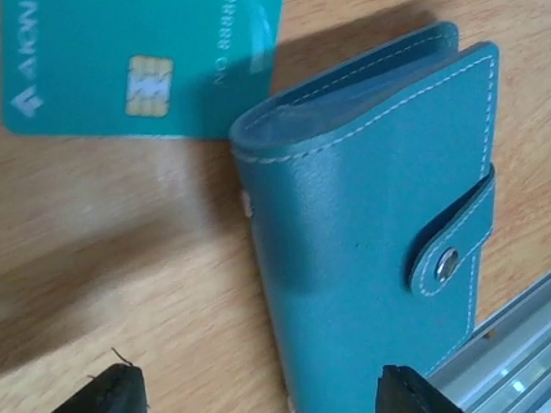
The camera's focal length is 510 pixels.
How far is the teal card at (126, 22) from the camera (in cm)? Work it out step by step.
Physical size: about 5.4 cm
Opposite edges: (0, 22), (278, 22)
Size in pixels = 278 - 0 = 278 px
Depth = focal length * physical size / size in pixels = 510 * 5.4 / 278 = 9.9 cm
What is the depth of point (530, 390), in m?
0.28
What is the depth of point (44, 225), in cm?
9.5
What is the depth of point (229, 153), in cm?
11.3
